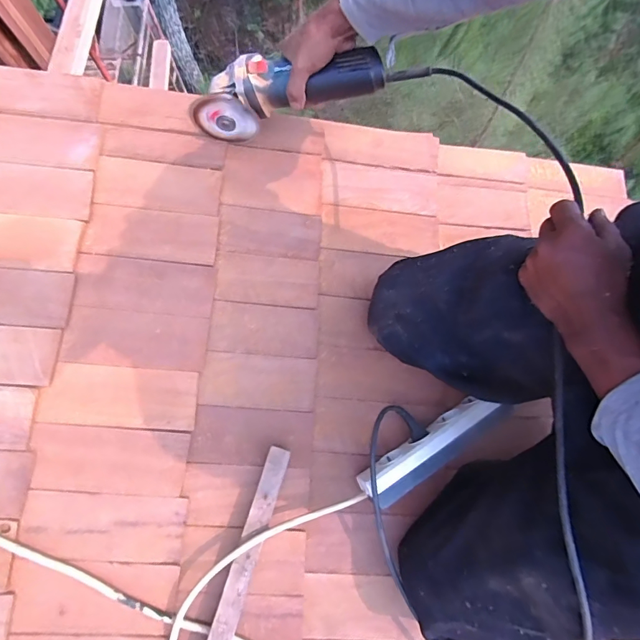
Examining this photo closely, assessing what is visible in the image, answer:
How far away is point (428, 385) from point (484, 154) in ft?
1.399

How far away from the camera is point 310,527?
554 millimetres

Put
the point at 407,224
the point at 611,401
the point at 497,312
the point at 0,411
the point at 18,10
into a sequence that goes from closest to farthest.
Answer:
the point at 611,401, the point at 497,312, the point at 0,411, the point at 407,224, the point at 18,10

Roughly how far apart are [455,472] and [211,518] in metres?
0.353

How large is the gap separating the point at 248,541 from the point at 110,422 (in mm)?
240

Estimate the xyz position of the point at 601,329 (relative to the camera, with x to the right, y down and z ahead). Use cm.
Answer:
(25.0, 0.8, 35.8)

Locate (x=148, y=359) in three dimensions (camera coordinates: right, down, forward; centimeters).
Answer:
(-24.3, 5.6, 56.9)

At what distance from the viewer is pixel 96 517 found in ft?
1.683

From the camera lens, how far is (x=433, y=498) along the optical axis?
0.589 m

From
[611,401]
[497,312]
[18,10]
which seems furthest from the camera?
[18,10]

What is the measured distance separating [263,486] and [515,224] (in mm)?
588

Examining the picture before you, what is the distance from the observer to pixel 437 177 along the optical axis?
69.7cm

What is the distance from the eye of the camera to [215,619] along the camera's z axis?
490 millimetres

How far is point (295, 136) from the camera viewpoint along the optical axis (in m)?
0.667

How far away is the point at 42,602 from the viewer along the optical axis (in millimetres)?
483

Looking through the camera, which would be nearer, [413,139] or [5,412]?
[5,412]

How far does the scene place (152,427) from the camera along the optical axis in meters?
0.546

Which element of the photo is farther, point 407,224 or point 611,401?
point 407,224

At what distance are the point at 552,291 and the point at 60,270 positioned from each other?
620 millimetres

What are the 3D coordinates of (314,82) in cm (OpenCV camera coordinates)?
(-0.7, -32.9, 55.6)

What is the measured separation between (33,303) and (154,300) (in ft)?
0.517

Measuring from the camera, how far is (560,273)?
1.228 feet
